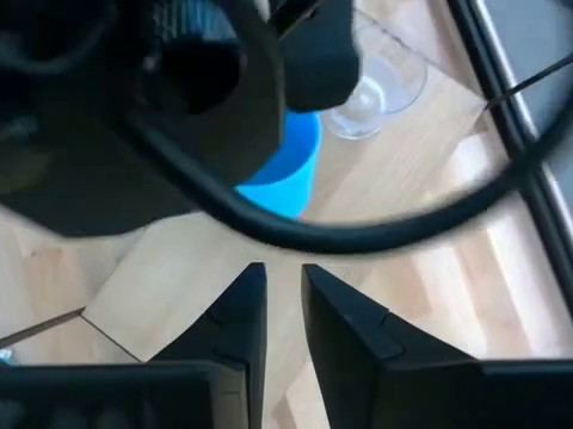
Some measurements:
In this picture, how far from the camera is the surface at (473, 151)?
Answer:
0.44 m
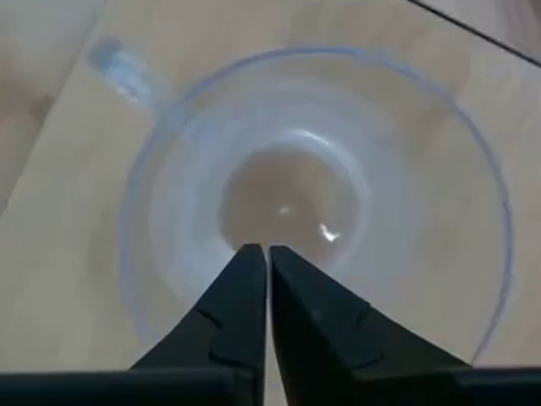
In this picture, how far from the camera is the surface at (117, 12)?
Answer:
0.17 m
